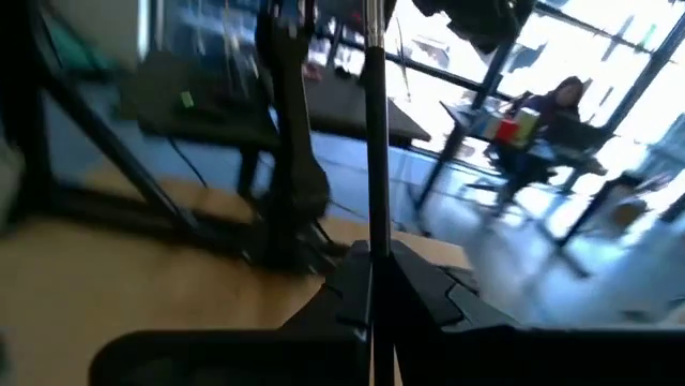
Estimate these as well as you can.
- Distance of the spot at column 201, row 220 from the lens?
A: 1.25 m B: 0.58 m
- B: 0.58 m
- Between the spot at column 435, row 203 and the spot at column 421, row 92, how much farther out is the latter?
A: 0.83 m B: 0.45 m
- B: 0.45 m
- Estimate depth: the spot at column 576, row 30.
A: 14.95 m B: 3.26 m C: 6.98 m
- B: 3.26 m
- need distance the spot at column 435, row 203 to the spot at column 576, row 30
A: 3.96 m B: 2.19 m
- B: 2.19 m
